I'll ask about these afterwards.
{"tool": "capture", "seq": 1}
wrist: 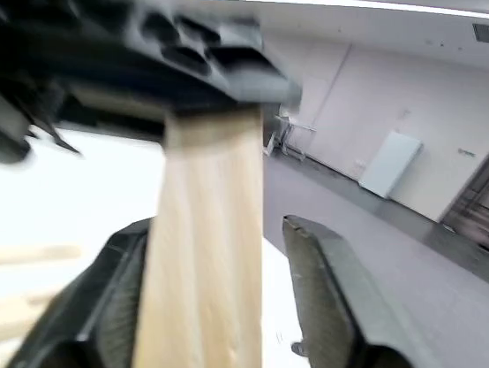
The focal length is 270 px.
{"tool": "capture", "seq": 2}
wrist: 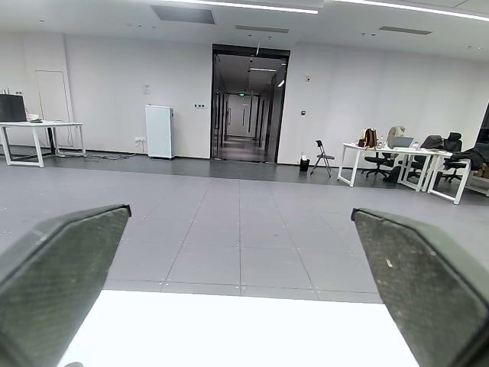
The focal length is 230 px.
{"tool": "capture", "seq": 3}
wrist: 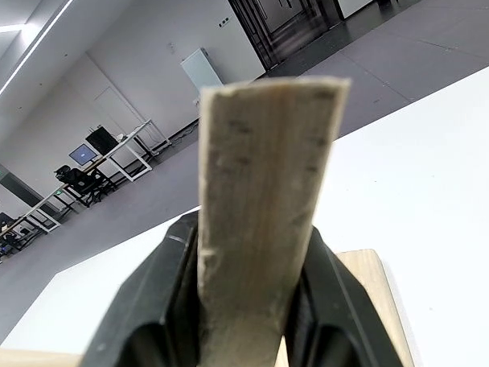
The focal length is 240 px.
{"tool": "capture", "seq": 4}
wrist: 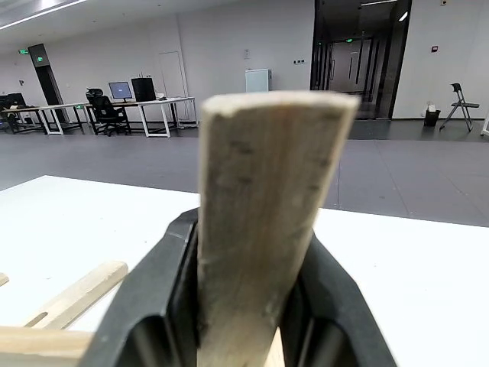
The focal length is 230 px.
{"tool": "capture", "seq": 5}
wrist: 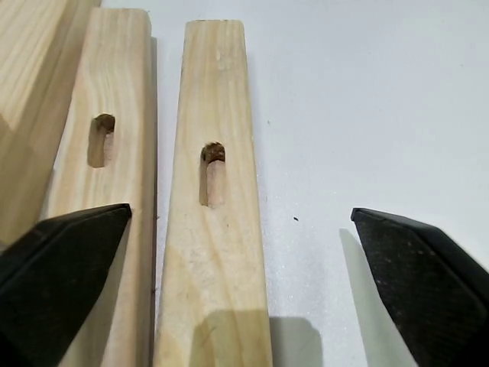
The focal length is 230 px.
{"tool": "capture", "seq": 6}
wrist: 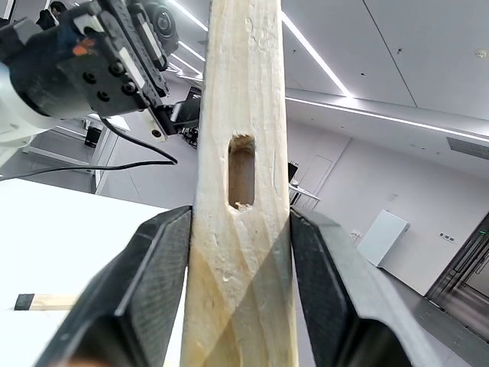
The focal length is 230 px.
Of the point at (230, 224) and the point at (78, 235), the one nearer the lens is the point at (230, 224).
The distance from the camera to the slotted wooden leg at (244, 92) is ten centimetres.
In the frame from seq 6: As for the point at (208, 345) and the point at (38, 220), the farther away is the point at (38, 220).
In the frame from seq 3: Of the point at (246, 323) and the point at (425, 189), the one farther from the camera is the point at (425, 189).
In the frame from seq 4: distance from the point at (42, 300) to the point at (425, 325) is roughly forty-one centimetres
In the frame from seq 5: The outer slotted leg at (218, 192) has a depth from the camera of ten centimetres.
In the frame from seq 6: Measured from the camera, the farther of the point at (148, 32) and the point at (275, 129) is the point at (148, 32).
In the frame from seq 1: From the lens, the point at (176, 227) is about seven centimetres away.
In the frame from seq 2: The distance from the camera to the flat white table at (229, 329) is thirty-four centimetres.
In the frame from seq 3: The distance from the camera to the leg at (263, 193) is five centimetres.
